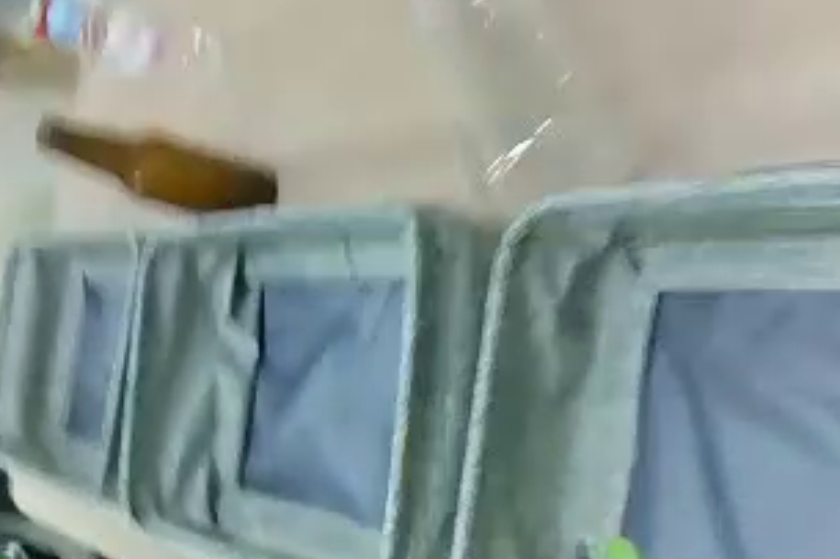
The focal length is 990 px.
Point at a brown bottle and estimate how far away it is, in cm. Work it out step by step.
Pixel: (152, 166)
Edge pixels: (38, 128), (263, 203)
Span in pixels = √((263 − 38)² + (203 − 128)²) = 237 px
Real span ≈ 18.3 cm
Depth = focal length × real span ÷ span in pixels = 990 × 18.3 ÷ 237 = 76.4 cm
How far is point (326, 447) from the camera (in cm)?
66.6
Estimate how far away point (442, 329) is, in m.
0.52
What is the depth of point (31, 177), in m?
2.04
